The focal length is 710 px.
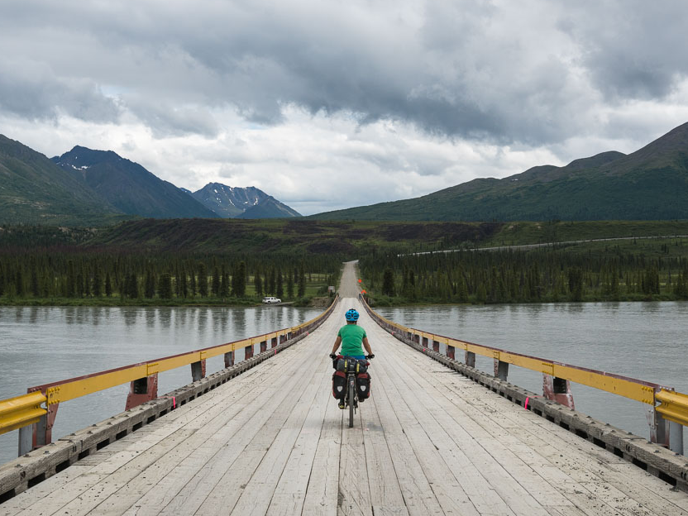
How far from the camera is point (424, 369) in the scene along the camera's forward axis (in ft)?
81.2

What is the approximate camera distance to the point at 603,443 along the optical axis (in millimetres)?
10597

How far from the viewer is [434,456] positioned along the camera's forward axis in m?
9.91

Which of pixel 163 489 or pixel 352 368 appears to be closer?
pixel 163 489

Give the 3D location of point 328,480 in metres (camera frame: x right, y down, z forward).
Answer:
(-0.18, 2.59, 8.40)

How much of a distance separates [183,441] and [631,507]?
6.53 metres

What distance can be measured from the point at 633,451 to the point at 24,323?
3165 inches

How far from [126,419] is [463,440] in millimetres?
5371

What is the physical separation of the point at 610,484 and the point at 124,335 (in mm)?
63243

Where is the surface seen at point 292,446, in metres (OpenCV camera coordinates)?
(-0.76, 2.78, 10.65)

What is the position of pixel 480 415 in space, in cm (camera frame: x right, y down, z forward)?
(263, 305, 1386)

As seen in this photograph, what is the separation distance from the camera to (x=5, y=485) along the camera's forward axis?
295 inches

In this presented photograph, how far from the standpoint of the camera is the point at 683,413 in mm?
8832

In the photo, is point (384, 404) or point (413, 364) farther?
point (413, 364)

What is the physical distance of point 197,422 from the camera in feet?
41.9

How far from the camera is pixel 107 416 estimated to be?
26.2 metres

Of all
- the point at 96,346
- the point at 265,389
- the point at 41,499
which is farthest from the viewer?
the point at 96,346

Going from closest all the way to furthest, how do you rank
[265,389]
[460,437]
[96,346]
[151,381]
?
[460,437] < [151,381] < [265,389] < [96,346]

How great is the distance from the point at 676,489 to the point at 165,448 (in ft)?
21.9

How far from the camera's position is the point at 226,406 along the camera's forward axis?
49.5 feet

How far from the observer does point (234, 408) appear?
1472cm

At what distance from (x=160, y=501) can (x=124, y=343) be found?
53888mm

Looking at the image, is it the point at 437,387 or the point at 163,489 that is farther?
the point at 437,387
